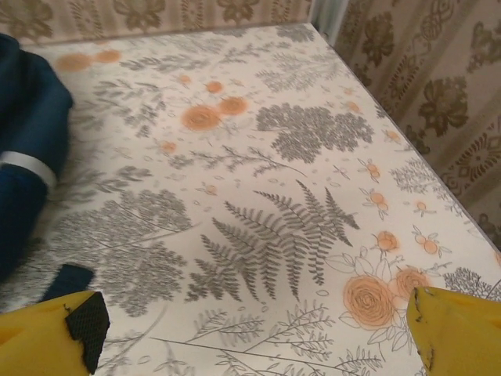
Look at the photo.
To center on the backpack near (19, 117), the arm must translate left.
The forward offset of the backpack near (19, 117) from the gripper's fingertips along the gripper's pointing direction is 16.2 centimeters.
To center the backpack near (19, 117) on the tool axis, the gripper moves 17.7 centimeters left and 2.3 centimeters up.
